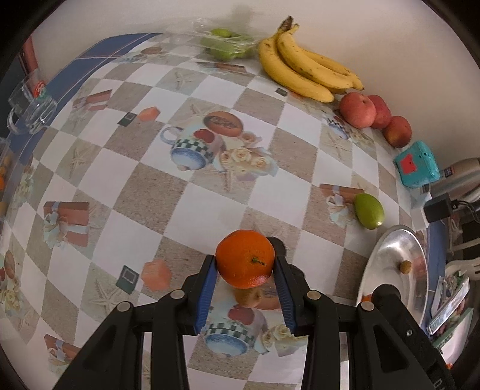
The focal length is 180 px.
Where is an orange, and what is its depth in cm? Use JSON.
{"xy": [245, 255], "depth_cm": 10.6}
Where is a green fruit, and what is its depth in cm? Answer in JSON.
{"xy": [370, 214], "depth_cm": 19.2}
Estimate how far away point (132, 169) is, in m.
0.17
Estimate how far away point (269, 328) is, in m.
0.16
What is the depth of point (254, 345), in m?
0.15
